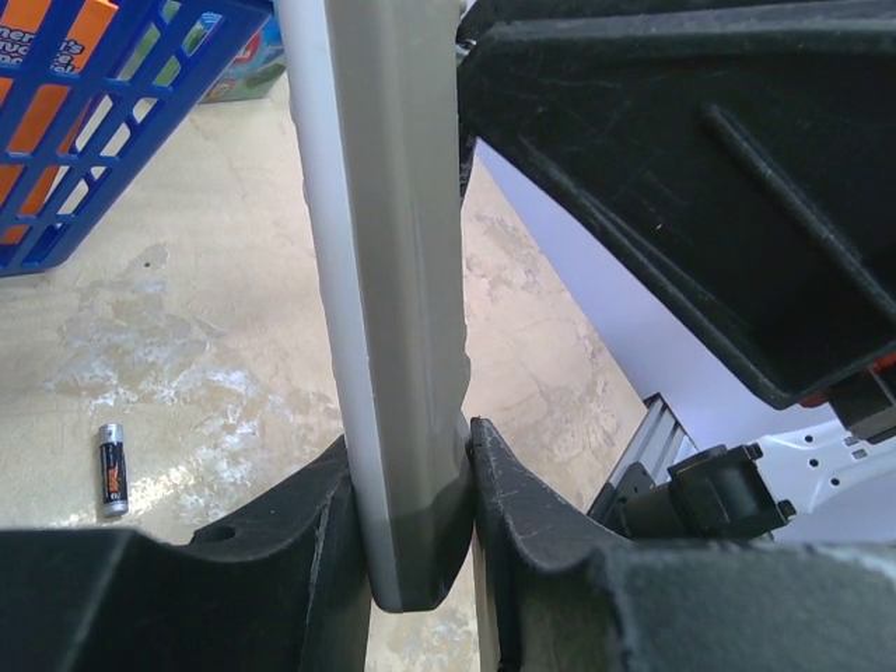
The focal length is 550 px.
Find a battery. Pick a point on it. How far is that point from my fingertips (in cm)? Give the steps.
Where the fingertips would meet: at (426, 430), depth: about 14.8 cm
Battery: at (114, 475), depth: about 24.5 cm
Forward = object depth - fingertip depth = 24.5 - 14.8 = 9.7 cm
Right of the fingertips: about -14.8 cm
Down from the fingertips: about 3.7 cm
Distance = sqrt(forward^2 + right^2 + down^2) = sqrt(9.7^2 + (-14.8)^2 + 3.7^2) = 18.1 cm
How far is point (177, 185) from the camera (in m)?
0.37
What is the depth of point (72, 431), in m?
0.25
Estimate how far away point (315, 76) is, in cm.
6.4
